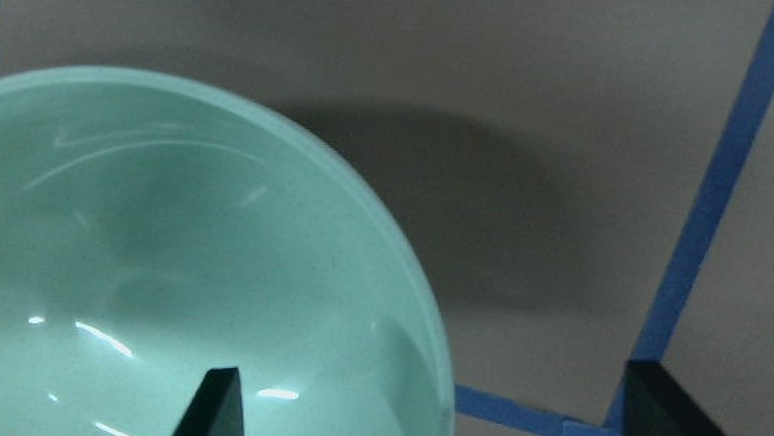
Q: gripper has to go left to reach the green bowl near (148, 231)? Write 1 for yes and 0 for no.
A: 1
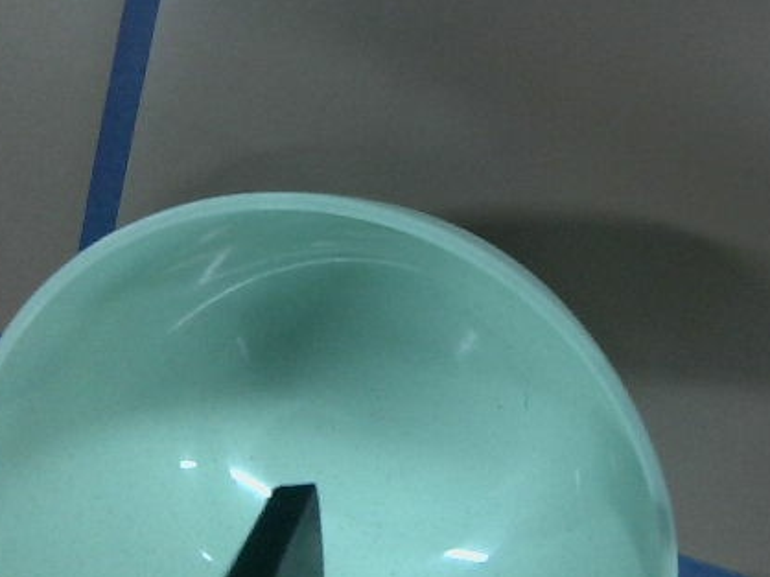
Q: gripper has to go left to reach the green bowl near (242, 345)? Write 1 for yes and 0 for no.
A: 1
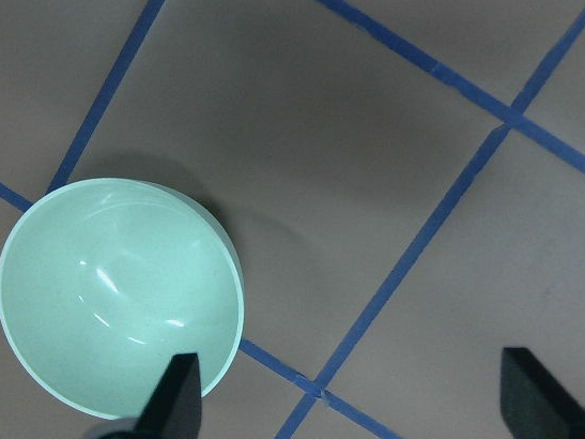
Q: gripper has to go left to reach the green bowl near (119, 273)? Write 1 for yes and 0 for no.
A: 1
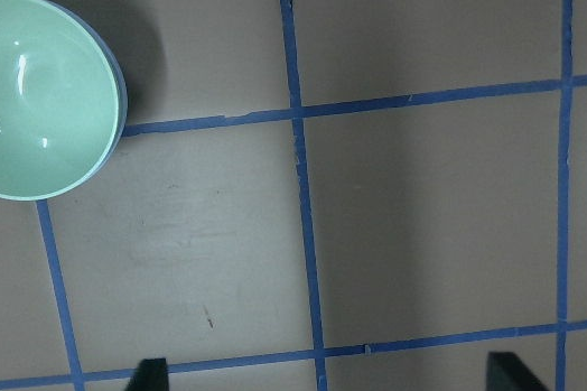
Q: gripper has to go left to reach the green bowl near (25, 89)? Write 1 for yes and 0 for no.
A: 1
